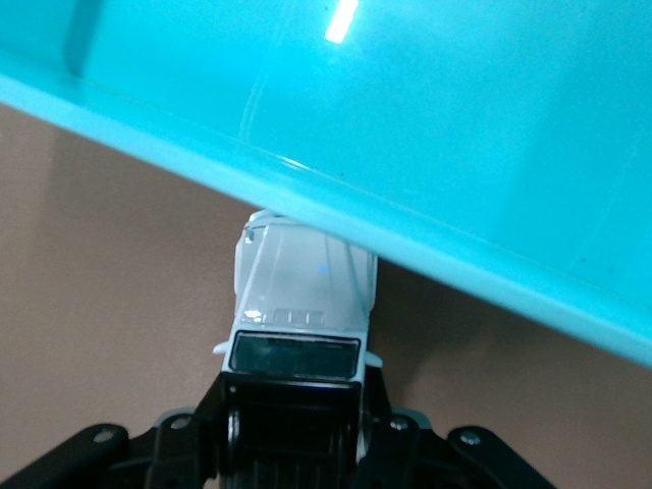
The range from the camera to the spot at pixel [450, 287] is 161 millimetres.
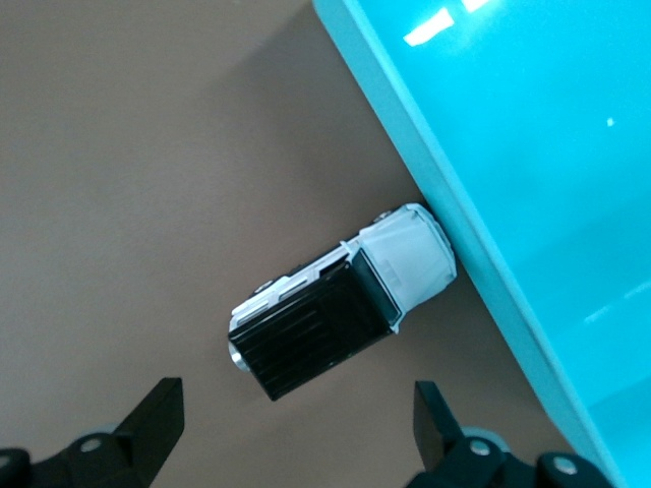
The range from the camera to the spot at pixel [416, 28] is 217 millimetres.
